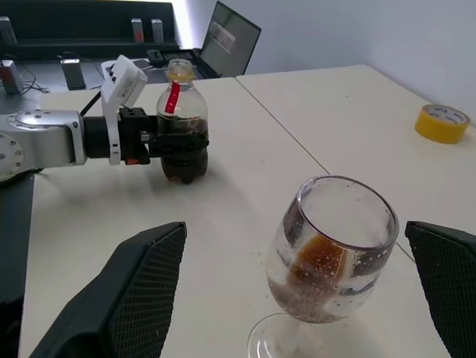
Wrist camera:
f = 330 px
Which way would a fan aimed from the red label strip near (175, 88) at the yellow cap near (440, 123) push the air, right or left as seen by the camera?
Answer: Right
If a fog effect that thickens with distance were added to this image, which of the red label strip near (175, 88) or the yellow cap near (440, 123) would stay more clearly visible?
Answer: The red label strip
If a robot correctly reported which side of the red label strip near (175, 88) the yellow cap near (440, 123) is on, what did it report, right or left?
Answer: Right
For the yellow cap near (440, 123) and the red label strip near (175, 88) to be equally far from the camera by moving only the yellow cap near (440, 123), should the yellow cap near (440, 123) go toward the camera or away from the camera?
Answer: Toward the camera
